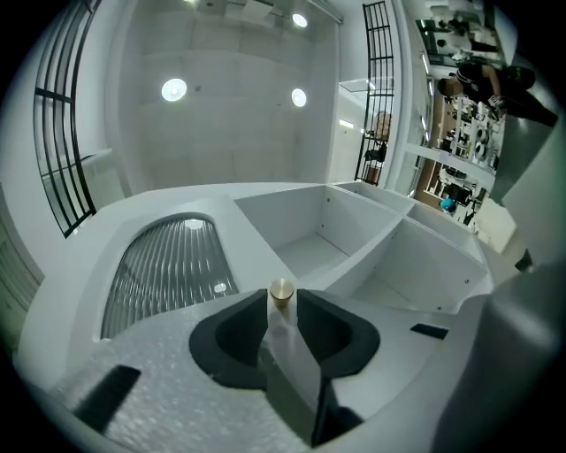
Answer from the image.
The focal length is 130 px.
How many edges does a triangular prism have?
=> Nine edges
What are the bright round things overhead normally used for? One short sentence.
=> They are used to light up the room.
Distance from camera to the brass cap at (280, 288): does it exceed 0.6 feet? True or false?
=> false
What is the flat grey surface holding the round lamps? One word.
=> Ceiling
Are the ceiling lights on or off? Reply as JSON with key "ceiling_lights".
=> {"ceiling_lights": "on"}
